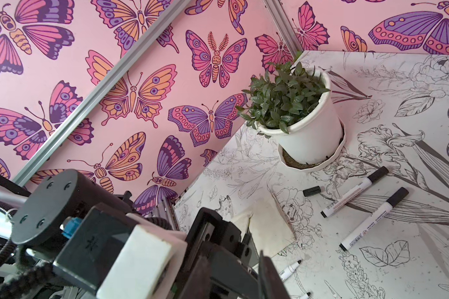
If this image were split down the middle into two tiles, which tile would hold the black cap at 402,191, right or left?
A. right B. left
A
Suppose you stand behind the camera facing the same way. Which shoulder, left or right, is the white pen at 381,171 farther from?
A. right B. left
B
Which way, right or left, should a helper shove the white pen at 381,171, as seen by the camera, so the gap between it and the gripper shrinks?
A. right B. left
B
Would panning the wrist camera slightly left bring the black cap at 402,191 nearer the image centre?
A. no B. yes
A
